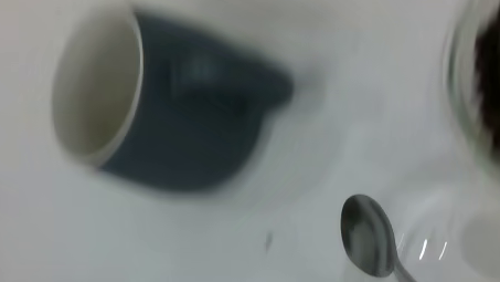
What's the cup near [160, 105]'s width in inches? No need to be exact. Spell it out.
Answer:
four inches
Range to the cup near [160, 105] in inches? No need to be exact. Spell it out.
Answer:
twelve inches
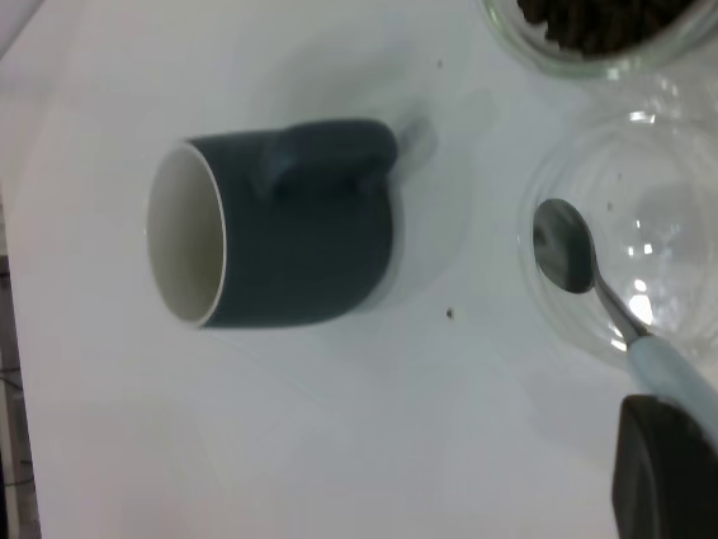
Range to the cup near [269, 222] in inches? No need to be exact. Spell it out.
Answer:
twelve inches
